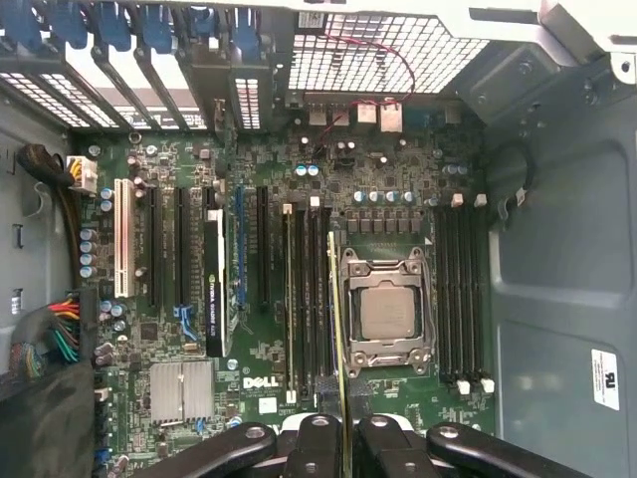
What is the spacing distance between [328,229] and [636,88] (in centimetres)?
20.0

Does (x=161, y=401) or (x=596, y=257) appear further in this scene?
(x=161, y=401)

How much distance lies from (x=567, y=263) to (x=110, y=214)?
1.042 feet

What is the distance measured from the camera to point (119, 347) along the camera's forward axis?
0.292 meters

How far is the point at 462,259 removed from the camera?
1.065 feet

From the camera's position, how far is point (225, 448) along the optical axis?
0.301ft

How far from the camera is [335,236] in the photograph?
31.5 centimetres

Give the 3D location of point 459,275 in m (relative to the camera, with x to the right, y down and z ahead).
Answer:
(0.118, 0.025, 0.327)

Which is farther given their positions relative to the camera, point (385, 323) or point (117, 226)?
point (385, 323)

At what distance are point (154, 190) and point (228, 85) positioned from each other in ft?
0.363

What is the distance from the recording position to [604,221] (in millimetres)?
218

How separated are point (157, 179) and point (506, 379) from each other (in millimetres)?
315

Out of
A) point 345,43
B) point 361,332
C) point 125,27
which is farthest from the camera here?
point 361,332

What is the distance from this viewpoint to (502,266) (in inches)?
12.60

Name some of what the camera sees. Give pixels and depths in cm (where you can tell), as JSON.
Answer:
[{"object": "processor socket", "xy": [383, 310], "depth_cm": 31.0}, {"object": "black oblong card", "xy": [214, 290], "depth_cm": 23.5}, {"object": "ram", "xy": [336, 328]}]

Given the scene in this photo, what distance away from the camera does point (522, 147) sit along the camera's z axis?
28.4cm

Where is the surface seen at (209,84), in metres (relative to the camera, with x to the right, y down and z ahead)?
(-0.060, -0.090, 0.221)

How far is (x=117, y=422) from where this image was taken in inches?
11.41
